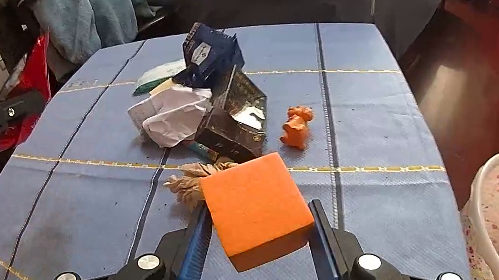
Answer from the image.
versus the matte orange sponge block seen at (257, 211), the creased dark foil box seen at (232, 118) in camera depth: farther
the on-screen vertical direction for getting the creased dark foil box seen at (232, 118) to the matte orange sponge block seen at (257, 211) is down
